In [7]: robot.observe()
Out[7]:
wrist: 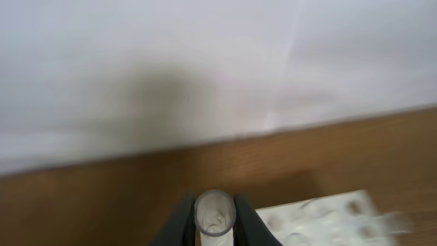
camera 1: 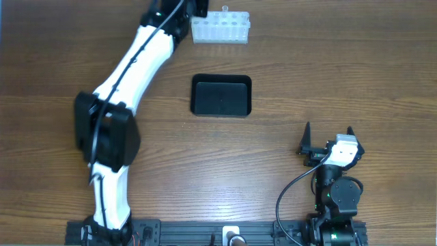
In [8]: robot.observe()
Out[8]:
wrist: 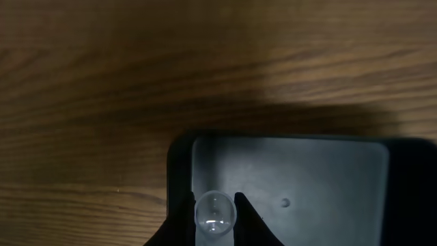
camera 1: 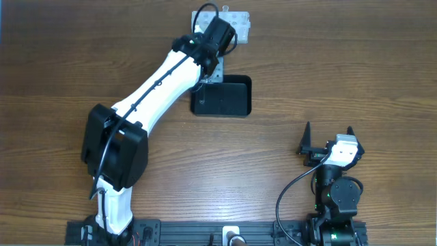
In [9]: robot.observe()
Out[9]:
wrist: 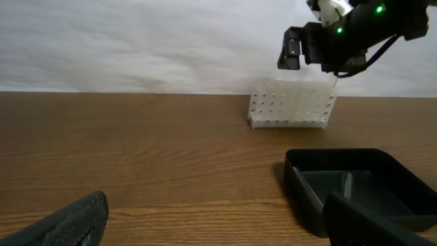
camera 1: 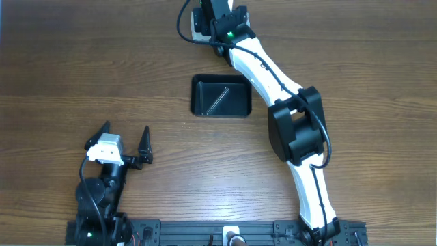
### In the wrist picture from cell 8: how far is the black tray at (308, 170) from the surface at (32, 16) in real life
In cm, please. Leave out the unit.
28.1

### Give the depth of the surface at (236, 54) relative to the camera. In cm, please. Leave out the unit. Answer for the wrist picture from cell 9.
59.3

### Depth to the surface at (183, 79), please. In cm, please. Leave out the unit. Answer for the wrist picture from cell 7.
26.0

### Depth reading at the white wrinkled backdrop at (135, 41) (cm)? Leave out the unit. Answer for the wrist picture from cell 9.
55.0

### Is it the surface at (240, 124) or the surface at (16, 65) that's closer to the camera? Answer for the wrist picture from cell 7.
surface at (16, 65)

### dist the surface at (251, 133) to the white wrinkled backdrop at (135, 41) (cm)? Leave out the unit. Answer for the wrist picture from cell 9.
36.5

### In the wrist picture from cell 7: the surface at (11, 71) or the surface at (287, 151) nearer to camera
surface at (11, 71)

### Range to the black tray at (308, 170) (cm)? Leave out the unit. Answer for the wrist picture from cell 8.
19.1

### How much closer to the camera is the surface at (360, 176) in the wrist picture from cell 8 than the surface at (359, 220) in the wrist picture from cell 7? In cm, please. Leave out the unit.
3.0

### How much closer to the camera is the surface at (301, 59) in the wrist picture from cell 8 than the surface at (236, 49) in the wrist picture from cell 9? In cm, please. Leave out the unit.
40.0

